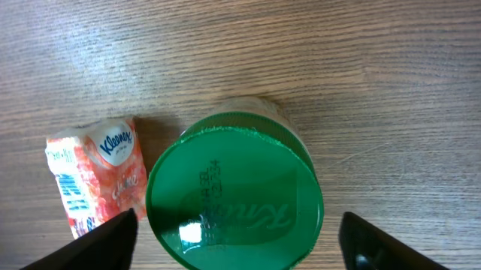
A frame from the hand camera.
Where is the long red packet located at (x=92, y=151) vertically relative to where my hand is pointing, in the wrist camera image? (in cm)
Up 1.0 centimeters.
Tell me how much farther the gripper must advance to line up with the long red packet. (in cm)
4.0 centimeters.
Which way should I jog the tool to line it up with the long red packet, left or right?
Left.
